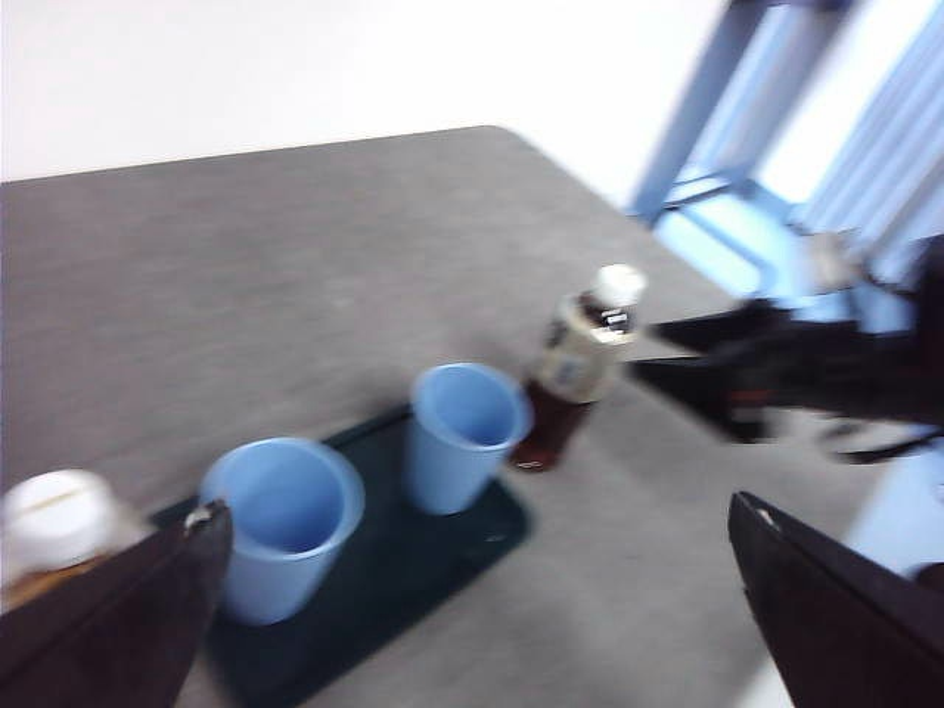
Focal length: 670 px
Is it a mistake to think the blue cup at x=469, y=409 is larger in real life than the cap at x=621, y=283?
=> no
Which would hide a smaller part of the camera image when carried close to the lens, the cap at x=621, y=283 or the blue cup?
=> the cap
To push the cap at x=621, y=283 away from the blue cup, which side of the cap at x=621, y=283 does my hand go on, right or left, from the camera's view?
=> left
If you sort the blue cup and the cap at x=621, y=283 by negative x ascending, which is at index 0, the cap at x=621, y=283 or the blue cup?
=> the cap
